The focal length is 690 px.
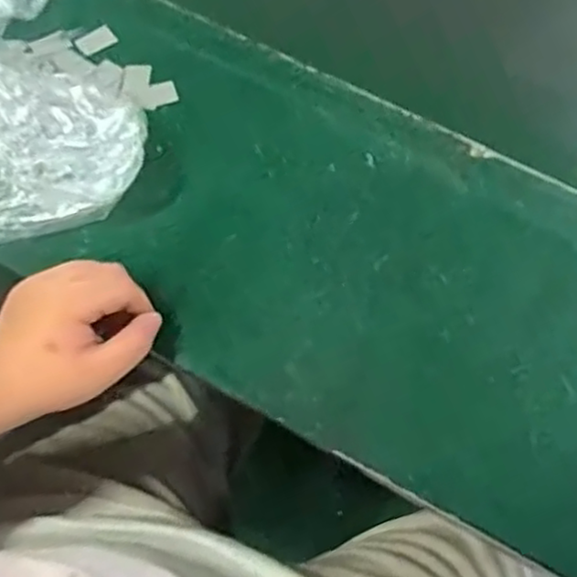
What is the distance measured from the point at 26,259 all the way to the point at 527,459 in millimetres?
407

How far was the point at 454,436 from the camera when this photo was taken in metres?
0.476

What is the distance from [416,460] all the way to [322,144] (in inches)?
10.78

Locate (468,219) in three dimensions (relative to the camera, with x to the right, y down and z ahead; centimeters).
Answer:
(14.6, -5.6, 54.6)

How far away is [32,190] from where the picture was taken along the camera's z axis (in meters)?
0.557

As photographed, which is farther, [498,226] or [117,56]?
[117,56]

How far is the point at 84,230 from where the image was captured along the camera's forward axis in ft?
1.824

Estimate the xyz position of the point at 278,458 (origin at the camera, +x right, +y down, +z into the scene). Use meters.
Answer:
(-0.011, 0.206, 0.834)

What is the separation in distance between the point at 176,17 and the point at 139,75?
3.08 inches

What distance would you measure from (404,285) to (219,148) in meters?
0.198

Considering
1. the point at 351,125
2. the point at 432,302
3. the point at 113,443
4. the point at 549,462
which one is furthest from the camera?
the point at 113,443

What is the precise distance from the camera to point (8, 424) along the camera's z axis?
1.549 feet

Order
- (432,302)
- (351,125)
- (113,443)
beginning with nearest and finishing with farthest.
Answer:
(432,302) → (351,125) → (113,443)

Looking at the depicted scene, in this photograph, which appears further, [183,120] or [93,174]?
[183,120]

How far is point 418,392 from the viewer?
0.490m

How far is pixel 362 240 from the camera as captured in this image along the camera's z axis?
1.774 feet

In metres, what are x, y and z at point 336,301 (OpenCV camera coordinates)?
(0.037, 0.010, 0.521)

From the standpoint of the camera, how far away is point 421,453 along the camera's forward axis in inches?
18.61

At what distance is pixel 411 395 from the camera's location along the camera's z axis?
0.489 metres

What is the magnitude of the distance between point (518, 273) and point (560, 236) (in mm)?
51

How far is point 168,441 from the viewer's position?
2.308ft

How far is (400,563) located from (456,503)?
0.194 meters
